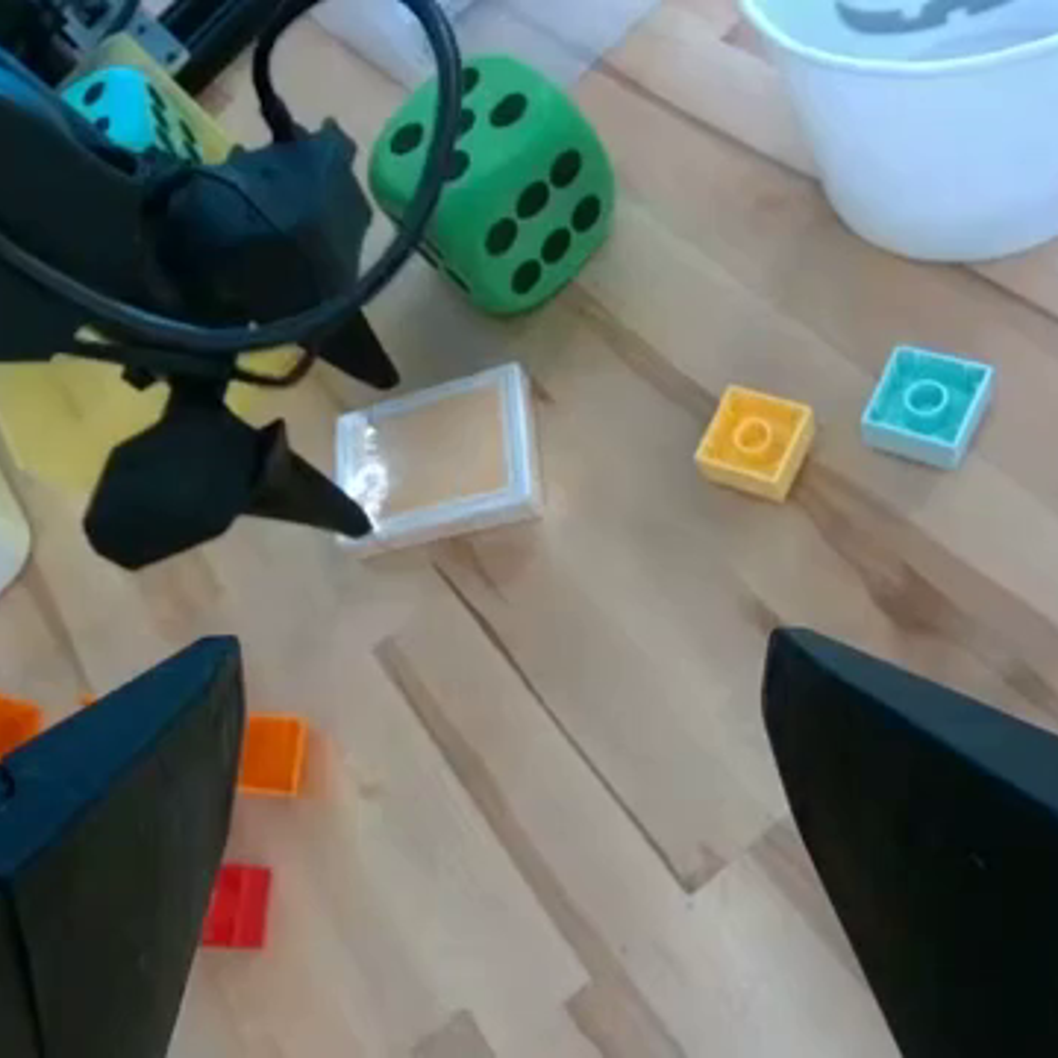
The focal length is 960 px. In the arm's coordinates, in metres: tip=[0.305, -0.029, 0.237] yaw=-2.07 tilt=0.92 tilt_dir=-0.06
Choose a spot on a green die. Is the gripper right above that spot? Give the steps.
Green die: at (509, 180)
Where the gripper would land: (848, 874)
Error right in the image ≈ -0.071 m
Error up in the image ≈ 0.256 m
Image right, in the arm's axes = (cos(yaw), sin(yaw)) = (cos(-2.07), sin(-2.07)) = (-0.479, -0.878)
Image up, in the arm's axes = (-sin(yaw), cos(yaw)) = (0.878, -0.479)
Move = error right × image right + error up × image up = -0.071 × (-0.479, -0.878) + 0.256 × (0.878, -0.479) = (0.259, -0.060) m
Target = tip + move = (0.305, -0.029) + (0.259, -0.060) = (0.564, -0.089) m
Length of the move = √(0.259² + (-0.060)²) = 0.266 m
Lined up (within 0.02 m)? 0.266 ≥ 0.02, so no
